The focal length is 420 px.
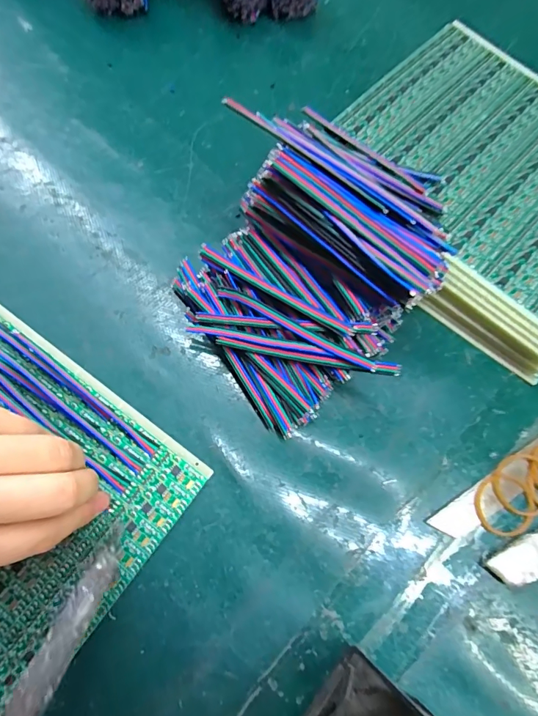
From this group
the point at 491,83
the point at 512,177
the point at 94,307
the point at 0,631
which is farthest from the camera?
the point at 491,83

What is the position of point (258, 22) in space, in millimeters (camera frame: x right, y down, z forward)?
(-10, -267, 350)

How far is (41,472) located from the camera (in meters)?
0.167

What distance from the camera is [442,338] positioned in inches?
10.66

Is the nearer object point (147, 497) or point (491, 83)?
point (147, 497)

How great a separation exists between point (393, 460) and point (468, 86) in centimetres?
26.0

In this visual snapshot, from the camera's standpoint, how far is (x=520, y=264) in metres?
0.260

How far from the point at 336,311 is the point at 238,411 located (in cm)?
7.8

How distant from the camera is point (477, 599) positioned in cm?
22.1

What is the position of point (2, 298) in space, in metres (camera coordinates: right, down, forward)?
(-0.164, -0.036, 0.251)

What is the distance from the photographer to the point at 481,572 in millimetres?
226

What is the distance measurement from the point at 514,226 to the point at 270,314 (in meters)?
0.160

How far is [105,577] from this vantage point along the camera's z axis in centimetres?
17.3

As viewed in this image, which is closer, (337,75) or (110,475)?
(110,475)

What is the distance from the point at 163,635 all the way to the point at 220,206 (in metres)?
0.255

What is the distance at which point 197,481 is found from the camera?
225 millimetres

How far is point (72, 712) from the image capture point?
184mm

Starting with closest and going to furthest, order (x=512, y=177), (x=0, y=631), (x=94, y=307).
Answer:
1. (x=0, y=631)
2. (x=94, y=307)
3. (x=512, y=177)

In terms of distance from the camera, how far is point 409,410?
25.1 centimetres

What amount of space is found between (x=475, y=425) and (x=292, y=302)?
0.128m

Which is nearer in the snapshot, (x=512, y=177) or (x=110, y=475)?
(x=110, y=475)

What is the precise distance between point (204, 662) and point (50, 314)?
8.22 inches

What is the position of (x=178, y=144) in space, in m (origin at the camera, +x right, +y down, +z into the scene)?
(-0.064, -0.149, 0.300)
